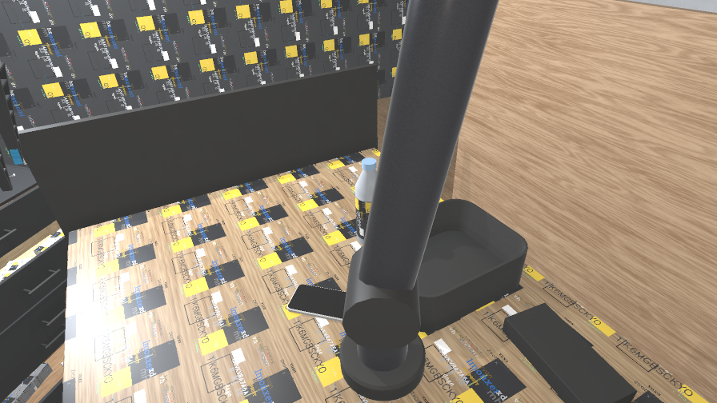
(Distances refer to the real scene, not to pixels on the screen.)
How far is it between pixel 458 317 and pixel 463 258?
0.533 feet

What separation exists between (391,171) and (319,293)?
0.425 metres

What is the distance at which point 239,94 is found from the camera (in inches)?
41.69

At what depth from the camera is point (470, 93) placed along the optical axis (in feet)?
1.390

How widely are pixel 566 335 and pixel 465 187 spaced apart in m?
0.925

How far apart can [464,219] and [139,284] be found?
69.0 cm

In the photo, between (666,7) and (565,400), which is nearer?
(565,400)

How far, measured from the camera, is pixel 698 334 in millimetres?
973

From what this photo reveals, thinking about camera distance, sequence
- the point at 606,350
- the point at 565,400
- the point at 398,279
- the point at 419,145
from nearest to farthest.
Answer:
the point at 419,145
the point at 398,279
the point at 565,400
the point at 606,350

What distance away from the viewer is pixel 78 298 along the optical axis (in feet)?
2.751

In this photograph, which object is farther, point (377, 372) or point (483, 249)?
point (483, 249)

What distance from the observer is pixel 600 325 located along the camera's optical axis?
2.452ft

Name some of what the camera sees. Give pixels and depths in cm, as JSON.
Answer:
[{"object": "phone", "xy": [318, 302], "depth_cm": 80.0}]

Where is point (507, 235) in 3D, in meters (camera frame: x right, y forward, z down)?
(0.294, 0.848, 0.067)

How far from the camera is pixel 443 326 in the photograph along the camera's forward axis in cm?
75.3

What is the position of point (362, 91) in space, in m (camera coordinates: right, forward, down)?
(0.013, 1.223, -0.312)

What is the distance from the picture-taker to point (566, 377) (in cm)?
63.0

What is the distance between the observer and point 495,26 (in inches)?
48.53
